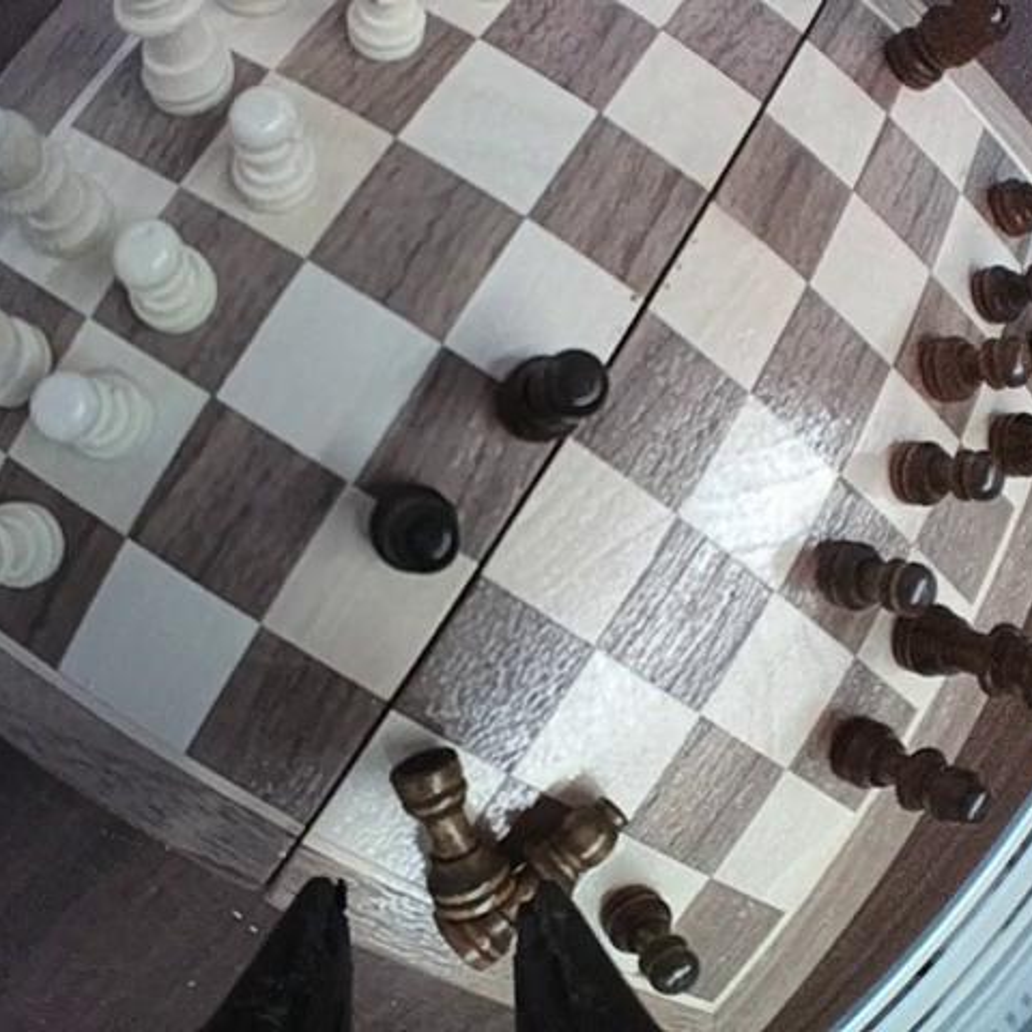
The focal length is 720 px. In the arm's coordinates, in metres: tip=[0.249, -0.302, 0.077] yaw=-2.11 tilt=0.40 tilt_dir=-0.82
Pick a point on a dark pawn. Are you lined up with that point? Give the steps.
Dark pawn: at (867, 751)
Going straight down, the gripper lands at: (413, 818)
Error right in the image ≈ 0.102 m
Error up in the image ≈ 0.003 m
Image right, in the arm's axes = (cos(yaw), sin(yaw)) = (cos(-2.11), sin(-2.11)) = (-0.513, -0.858)
Image up, in the arm's axes = (-sin(yaw), cos(yaw)) = (0.858, -0.513)
Move = error right × image right + error up × image up = 0.102 × (-0.513, -0.858) + 0.003 × (0.858, -0.513) = (-0.050, -0.089) m
Goal = tip + move = (0.249, -0.302) + (-0.050, -0.089) = (0.199, -0.391) m
Distance to move = √((-0.050)² + (-0.089)²) = 0.102 m
Lined up (within 0.02 m)? 0.102 ≥ 0.02, so no
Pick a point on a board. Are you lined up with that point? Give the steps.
Board: at (691, 192)
Going straight down, the gripper lands at: (413, 818)
Error right in the image ≈ 0.057 m
Error up in the image ≈ 0.123 m
Image right, in the arm's axes = (cos(yaw), sin(yaw)) = (cos(-2.11), sin(-2.11)) = (-0.513, -0.858)
Image up, in the arm's axes = (-sin(yaw), cos(yaw)) = (0.858, -0.513)
Move = error right × image right + error up × image up = 0.057 × (-0.513, -0.858) + 0.123 × (0.858, -0.513) = (0.076, -0.112) m
Goal = tip + move = (0.249, -0.302) + (0.076, -0.112) = (0.325, -0.414) m
Distance to move = √(0.076² + (-0.112)²) = 0.135 m
Lined up (within 0.02 m)? 0.135 ≥ 0.02, so no
